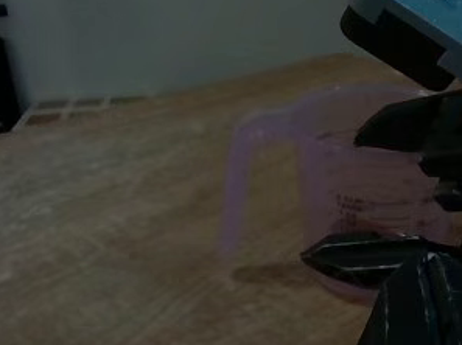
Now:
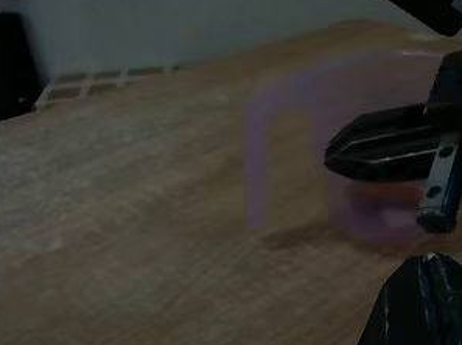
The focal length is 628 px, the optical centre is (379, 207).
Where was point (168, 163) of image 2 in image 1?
[135, 193]
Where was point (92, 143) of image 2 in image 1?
[57, 169]
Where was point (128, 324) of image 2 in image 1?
out of view
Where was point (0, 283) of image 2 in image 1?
out of view
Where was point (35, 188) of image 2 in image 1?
out of view
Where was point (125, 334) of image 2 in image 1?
out of view
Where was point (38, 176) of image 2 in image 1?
out of view
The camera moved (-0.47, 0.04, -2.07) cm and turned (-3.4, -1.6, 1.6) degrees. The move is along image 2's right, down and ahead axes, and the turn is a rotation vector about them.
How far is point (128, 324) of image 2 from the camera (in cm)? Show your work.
Same point in image 1: out of view, so can't triangulate
Depth by eye ≈ 33.4 cm
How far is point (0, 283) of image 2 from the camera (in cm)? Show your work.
Same point in image 1: out of view, so can't triangulate
Depth by eye ≈ 36.2 cm
